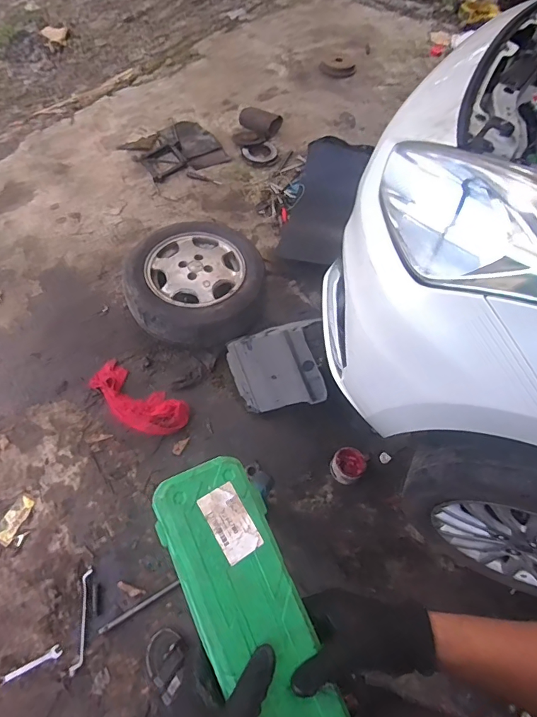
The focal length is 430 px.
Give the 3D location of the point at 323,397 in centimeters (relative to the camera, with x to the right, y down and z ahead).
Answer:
(18.4, 13.1, 143.2)

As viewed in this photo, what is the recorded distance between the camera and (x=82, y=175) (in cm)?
208.3

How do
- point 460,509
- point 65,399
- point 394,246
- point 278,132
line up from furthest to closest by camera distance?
point 278,132 > point 65,399 > point 460,509 > point 394,246

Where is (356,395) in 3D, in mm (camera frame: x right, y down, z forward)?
(203, 85, 981)

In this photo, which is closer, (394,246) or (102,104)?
(394,246)

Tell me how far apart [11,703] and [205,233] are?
1563mm

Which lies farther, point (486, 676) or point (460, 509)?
point (460, 509)

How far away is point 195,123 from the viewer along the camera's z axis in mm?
2370

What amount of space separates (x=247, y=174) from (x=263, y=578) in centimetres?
209.2

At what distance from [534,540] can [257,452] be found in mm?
826

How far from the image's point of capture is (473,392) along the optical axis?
70.2 cm

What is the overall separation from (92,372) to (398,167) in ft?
4.056

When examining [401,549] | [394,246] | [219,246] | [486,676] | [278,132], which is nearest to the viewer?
[486,676]

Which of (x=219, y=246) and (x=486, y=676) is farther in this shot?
(x=219, y=246)

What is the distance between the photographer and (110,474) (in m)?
1.379

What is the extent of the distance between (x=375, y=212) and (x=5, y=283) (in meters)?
1.547

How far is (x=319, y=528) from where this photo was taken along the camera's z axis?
4.379ft

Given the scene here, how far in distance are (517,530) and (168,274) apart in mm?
1339

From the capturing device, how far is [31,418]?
144.7cm

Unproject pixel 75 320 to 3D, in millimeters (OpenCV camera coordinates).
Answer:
(-756, -147, 1670)

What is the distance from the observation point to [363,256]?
2.807ft

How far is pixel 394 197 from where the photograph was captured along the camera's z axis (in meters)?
0.862

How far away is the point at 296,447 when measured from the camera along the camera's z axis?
1.495 metres
